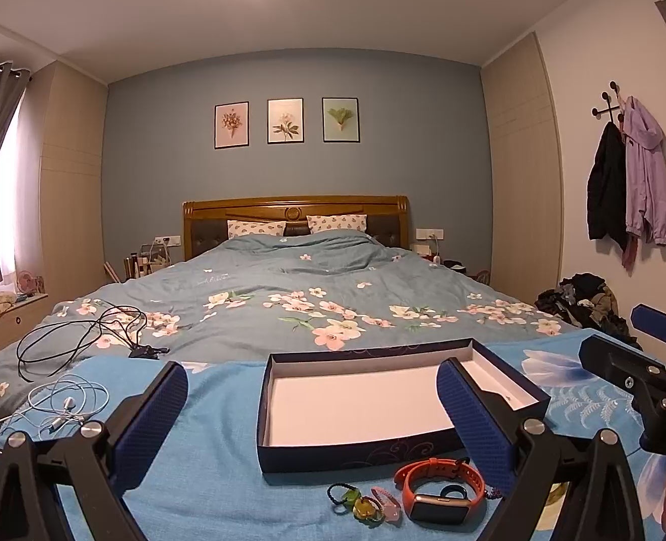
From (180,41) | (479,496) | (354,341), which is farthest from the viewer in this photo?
(180,41)

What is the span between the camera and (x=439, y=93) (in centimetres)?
233.9

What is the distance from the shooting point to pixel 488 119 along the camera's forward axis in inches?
93.40

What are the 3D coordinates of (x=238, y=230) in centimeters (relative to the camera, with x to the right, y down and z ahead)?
(-70.5, -30.3, 224.5)

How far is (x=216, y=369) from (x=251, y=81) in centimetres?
259.0

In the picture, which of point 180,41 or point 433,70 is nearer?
point 180,41

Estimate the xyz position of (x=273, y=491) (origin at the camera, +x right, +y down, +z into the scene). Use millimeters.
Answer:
(-44, 175, 196)

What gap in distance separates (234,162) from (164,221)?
2.588 feet

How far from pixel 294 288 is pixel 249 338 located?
0.415m

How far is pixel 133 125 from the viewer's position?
218.8 cm

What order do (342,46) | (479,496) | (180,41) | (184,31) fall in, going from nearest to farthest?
1. (479,496)
2. (184,31)
3. (180,41)
4. (342,46)

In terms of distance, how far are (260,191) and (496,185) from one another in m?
2.046

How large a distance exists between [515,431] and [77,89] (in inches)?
125.03

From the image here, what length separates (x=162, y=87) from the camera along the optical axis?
2.152 meters

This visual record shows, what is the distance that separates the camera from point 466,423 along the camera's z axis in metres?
0.085

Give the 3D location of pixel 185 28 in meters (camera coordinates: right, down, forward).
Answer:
(-1.074, -1.852, 1.617)

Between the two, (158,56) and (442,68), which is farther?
(442,68)

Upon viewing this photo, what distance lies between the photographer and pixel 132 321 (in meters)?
0.822

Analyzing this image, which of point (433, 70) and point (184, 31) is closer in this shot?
point (184, 31)

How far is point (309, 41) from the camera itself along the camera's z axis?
2100 mm

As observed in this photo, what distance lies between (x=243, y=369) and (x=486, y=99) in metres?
3.033

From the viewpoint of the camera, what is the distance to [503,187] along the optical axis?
2326 millimetres

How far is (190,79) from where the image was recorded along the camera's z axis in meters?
2.167
